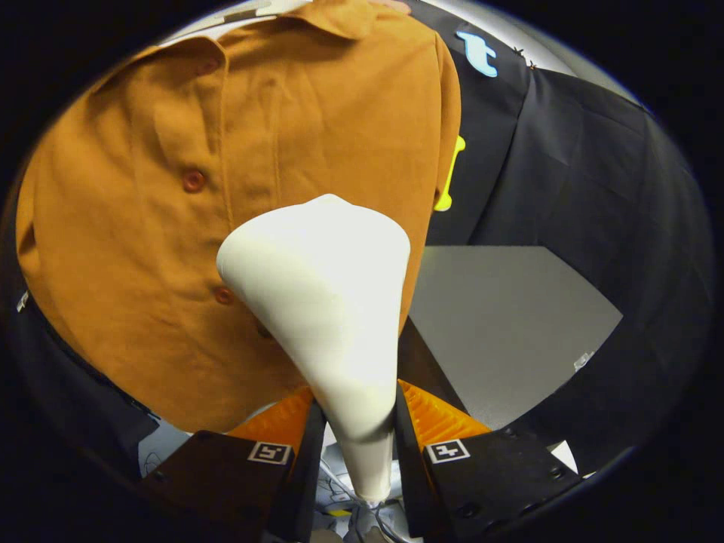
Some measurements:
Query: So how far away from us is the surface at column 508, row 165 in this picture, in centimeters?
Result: About 80.5 centimeters.
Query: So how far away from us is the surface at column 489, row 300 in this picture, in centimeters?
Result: About 32.8 centimeters.
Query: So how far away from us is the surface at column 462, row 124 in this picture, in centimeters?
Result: About 62.5 centimeters.
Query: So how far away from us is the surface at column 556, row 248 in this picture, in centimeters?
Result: About 76.7 centimeters.
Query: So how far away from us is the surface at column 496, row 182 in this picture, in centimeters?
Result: About 87.6 centimeters.
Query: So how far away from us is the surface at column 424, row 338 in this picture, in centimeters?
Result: About 25.2 centimeters.
